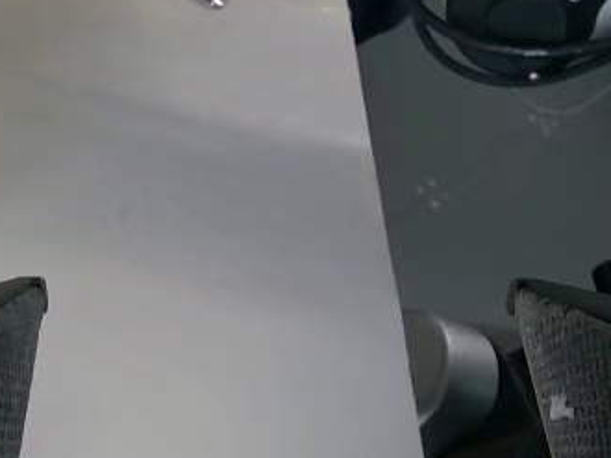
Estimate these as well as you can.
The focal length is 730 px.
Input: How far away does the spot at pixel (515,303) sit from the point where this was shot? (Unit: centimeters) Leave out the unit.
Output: 11.0
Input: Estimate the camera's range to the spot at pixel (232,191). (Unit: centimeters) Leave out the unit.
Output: 33.2
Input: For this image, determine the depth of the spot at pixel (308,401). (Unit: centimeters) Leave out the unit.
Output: 28.2
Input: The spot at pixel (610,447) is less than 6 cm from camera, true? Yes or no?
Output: No.
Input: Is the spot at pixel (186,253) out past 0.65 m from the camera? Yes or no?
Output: No.
